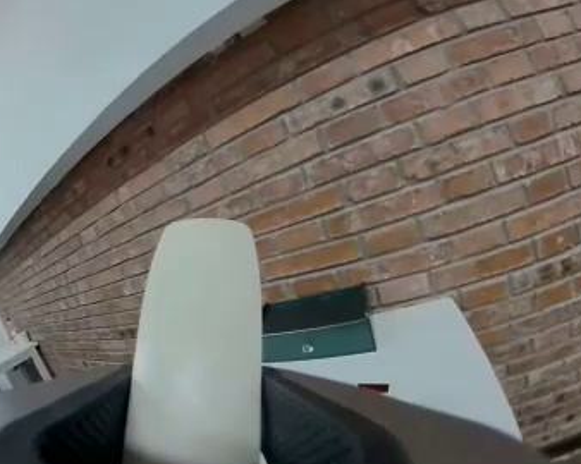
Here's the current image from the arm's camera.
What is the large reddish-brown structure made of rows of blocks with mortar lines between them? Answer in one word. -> Wall
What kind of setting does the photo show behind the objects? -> The background is a brick wall with a pale surface above it.
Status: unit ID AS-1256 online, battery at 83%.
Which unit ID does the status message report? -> The status message reports unit ID AS-1256.
How far is pixel x=270, y=28 away from the dark green box near x=317, y=327? -> 63.1 centimetres
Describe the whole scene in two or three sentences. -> A tall, pale object with rounded top corners stands out in the foreground, with dark gripper parts on either side of it. Behind it are a dark green box-like item with an open lid and a white surface. A reddish-brown brick wall fills most of the background, with a pale area at the upper left.
